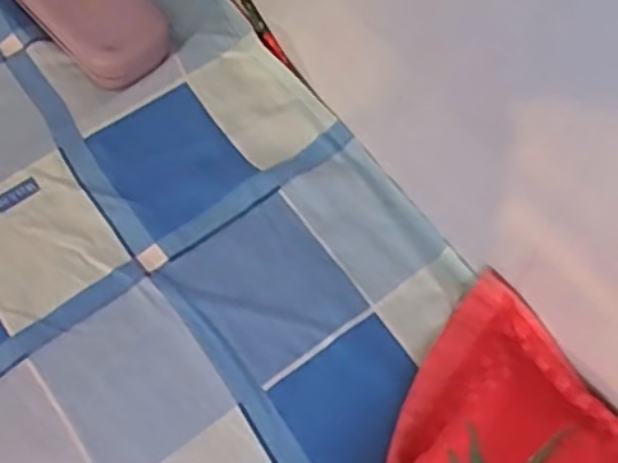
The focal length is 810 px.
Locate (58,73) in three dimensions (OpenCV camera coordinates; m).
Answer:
(-0.184, -0.116, 0.588)

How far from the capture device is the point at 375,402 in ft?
1.593

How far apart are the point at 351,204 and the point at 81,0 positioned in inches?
9.24

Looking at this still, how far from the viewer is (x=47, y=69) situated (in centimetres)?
59.0

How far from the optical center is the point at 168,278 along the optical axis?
51.9 centimetres

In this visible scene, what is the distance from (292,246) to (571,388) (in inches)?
7.41

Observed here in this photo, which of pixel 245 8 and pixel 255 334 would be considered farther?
pixel 245 8

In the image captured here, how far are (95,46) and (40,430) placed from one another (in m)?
0.254

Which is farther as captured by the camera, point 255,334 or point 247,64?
point 247,64

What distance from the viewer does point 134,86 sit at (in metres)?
0.575

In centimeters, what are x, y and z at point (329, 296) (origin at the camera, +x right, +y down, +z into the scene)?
(1.3, 4.0, 51.3)

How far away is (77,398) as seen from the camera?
0.494 meters

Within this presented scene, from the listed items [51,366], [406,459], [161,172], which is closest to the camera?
[406,459]

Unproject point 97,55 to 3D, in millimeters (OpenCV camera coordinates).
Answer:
(-146, -122, 553)

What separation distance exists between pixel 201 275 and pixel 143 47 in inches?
6.63

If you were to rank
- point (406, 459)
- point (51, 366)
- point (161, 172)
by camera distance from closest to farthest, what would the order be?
point (406, 459) < point (51, 366) < point (161, 172)

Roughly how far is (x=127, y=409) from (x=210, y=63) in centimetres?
25.2

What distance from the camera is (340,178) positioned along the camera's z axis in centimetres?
54.9

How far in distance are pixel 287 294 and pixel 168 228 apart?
0.303ft

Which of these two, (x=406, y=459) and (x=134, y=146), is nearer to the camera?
(x=406, y=459)

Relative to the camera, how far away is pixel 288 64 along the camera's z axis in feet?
1.903

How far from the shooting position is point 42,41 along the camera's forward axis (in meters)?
0.592

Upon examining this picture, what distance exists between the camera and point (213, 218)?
536 mm
